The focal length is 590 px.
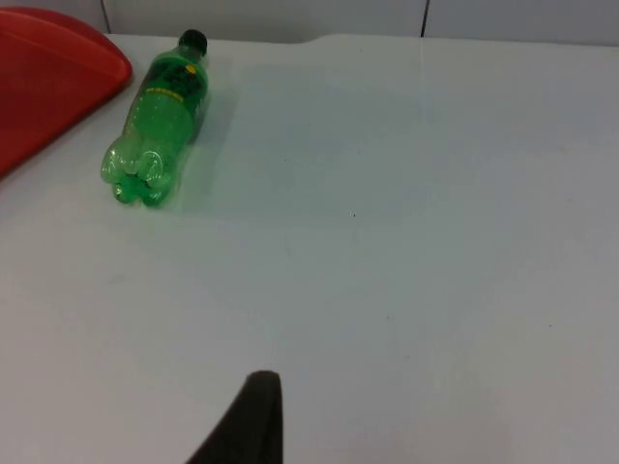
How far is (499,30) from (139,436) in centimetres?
60.2

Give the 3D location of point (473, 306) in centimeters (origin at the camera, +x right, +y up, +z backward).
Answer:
(12.9, -4.5, -46.3)

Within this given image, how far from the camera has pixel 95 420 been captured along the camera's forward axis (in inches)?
15.86

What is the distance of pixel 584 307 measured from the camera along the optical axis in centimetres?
46.3

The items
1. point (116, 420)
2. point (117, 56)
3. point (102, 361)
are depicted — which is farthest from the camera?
point (117, 56)

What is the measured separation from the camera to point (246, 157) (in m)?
0.58

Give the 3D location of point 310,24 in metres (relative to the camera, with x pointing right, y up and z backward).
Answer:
(0.003, 0.274, -0.723)

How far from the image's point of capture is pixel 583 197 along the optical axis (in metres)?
0.54

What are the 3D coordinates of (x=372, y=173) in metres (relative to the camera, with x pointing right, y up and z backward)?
(0.062, 0.072, -0.564)

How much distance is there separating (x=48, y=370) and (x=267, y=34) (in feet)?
1.61

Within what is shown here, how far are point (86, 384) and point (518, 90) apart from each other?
52.6 cm

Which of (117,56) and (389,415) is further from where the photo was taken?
(117,56)

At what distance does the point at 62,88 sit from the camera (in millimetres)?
645

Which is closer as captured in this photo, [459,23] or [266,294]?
[266,294]

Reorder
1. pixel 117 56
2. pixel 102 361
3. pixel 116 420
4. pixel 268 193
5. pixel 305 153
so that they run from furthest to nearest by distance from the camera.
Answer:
pixel 117 56
pixel 305 153
pixel 268 193
pixel 102 361
pixel 116 420

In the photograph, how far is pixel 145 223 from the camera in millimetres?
521

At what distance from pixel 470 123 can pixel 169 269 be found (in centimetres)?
34.3

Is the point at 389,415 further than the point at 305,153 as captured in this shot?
No

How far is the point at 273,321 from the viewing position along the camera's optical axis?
1.488 ft

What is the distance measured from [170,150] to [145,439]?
252 millimetres

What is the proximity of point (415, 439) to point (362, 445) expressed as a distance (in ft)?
0.12

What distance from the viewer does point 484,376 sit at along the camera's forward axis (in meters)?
0.42

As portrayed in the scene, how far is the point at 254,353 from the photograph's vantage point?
435 mm
